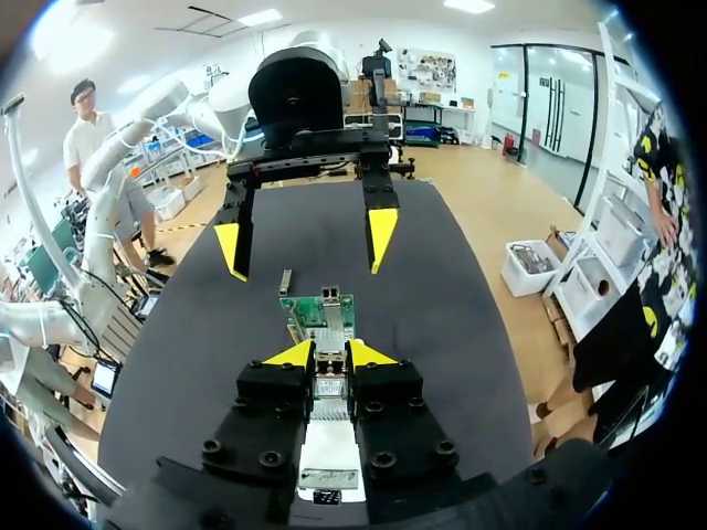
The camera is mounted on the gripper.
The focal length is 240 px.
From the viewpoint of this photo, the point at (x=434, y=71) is 2.702 meters away.
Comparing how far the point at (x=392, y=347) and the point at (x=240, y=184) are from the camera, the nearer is the point at (x=240, y=184).
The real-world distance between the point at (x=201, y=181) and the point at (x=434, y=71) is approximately 4.364 meters.
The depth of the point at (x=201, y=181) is 3.326 meters.
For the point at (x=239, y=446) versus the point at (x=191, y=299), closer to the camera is the point at (x=239, y=446).
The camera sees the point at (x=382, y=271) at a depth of 0.412 meters.
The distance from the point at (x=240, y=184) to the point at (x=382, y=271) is 0.299 meters.
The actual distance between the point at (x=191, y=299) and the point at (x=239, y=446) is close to 0.454 meters.
